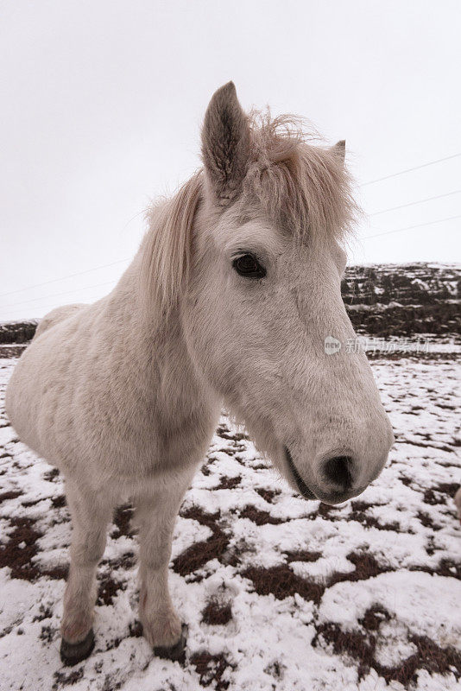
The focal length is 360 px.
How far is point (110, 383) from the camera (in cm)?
97.8
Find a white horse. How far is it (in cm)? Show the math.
Position in the image: (205, 354)
Edges: (63, 656), (313, 147)
Apparent span = sqrt((313 - 63)^2 + (656 - 147)^2) = 567 px
Real span ≈ 135.0 cm
Depth = focal length * real span / apparent span = 360 * 135.0 / 567 = 85.7 cm
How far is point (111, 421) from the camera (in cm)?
95.7
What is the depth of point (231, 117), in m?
0.775
